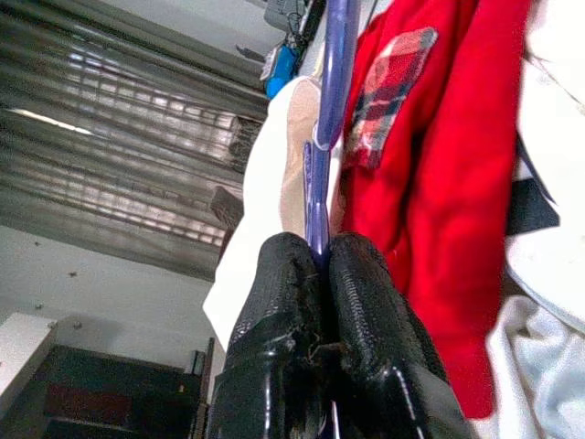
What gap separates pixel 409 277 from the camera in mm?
196

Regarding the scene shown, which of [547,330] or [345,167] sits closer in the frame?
[547,330]

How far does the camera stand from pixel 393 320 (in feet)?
0.211

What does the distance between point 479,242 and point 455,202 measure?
0.024m

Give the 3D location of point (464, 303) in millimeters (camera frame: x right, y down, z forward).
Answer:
(74, 36, 158)

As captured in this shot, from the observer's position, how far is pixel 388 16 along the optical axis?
29.2 cm

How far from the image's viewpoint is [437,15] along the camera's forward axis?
22.4cm

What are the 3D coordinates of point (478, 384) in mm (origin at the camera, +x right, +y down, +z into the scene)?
(75, 67, 148)

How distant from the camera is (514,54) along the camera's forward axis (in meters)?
0.181

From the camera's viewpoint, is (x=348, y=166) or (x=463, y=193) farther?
(x=348, y=166)

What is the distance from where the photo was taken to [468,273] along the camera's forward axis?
0.161m

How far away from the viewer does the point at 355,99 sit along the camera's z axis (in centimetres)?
31.8

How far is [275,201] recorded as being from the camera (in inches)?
9.77

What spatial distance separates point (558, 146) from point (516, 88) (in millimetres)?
41

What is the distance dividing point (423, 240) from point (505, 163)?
2.03 inches

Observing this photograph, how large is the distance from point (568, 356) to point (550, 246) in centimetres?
4.0

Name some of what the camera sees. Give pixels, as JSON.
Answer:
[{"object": "purple wire", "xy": [333, 55]}]

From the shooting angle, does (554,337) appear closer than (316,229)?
No
